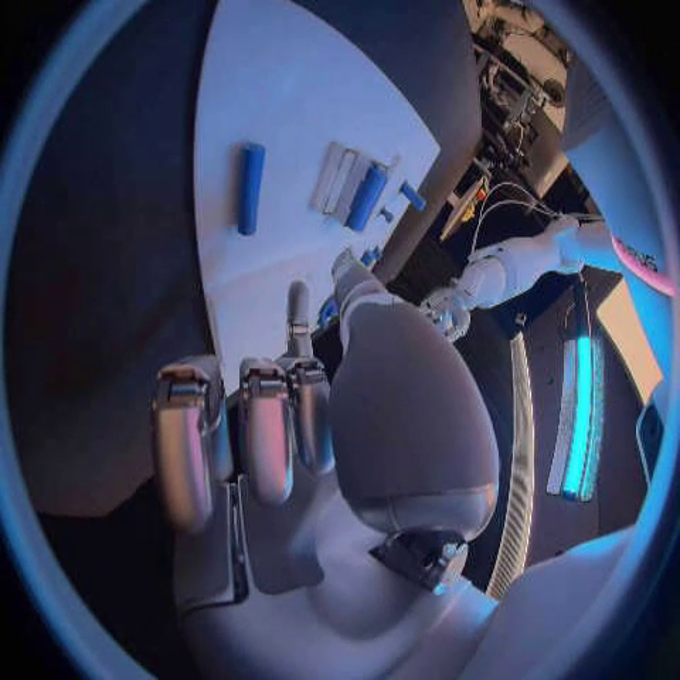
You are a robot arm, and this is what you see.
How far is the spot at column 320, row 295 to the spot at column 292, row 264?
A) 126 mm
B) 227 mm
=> A) 126 mm
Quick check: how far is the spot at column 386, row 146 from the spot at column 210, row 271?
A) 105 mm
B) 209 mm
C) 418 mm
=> B) 209 mm
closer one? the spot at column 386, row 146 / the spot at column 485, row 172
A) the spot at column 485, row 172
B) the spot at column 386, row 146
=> B) the spot at column 386, row 146
